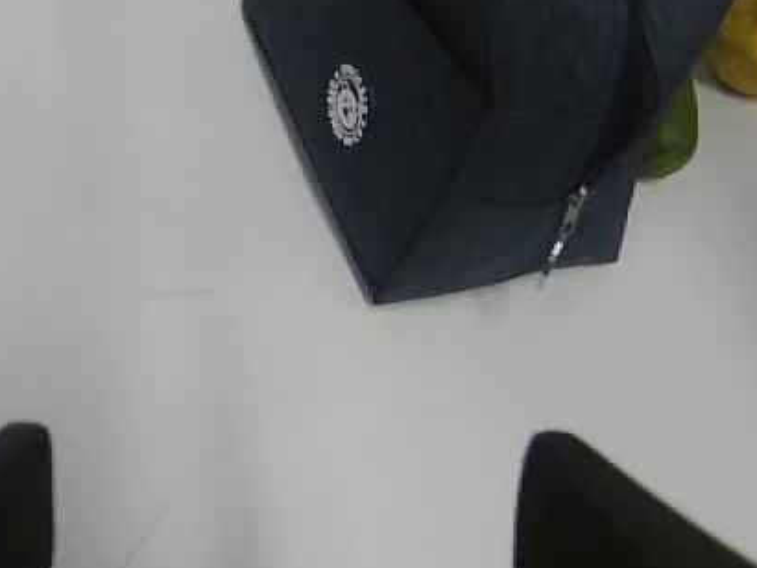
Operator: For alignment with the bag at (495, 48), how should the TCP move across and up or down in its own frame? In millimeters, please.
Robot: It's 43 mm to the right and 45 mm up.
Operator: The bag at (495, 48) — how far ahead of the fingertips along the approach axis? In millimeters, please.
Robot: 92 mm more.
